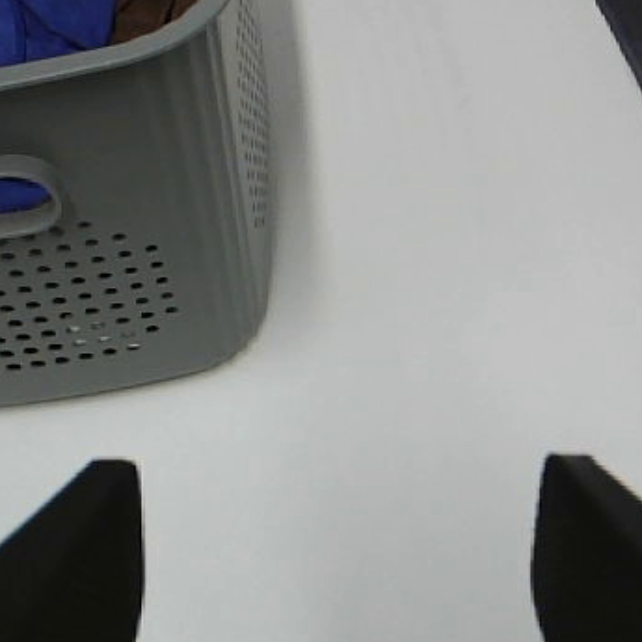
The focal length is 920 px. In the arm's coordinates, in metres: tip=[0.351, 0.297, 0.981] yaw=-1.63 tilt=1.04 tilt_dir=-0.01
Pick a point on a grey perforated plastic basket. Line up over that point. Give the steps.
Grey perforated plastic basket: at (23, 304)
Spot straight below the gripper: below the image
Error right in the image ≈ -0.133 m
Error up in the image ≈ 0.170 m
Image right, in the arm's axes = (cos(yaw), sin(yaw)) = (cos(-1.63), sin(-1.63)) = (-0.059, -0.998)
Image up, in the arm's axes = (-sin(yaw), cos(yaw)) = (0.998, -0.059)
Move = error right · image right + error up · image up = -0.133 · (-0.059, -0.998) + 0.170 · (0.998, -0.059) = (0.178, 0.123) m
New position = tip + move = (0.351, 0.297) + (0.178, 0.123) = (0.529, 0.420) m
Length of the move = √(0.178² + 0.123²) = 0.216 m
Lined up before moving (within 0.02 m)? 0.216 ≥ 0.02, so no
